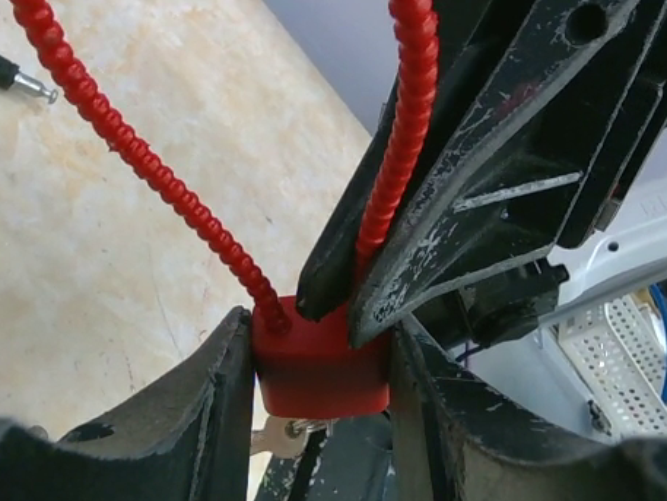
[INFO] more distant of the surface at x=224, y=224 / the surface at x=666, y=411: the surface at x=666, y=411
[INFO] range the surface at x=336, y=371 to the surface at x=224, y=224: 29.6cm
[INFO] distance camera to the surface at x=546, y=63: 11.2cm
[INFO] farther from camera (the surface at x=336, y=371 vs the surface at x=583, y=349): the surface at x=583, y=349
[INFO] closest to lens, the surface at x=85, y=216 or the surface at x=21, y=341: the surface at x=21, y=341
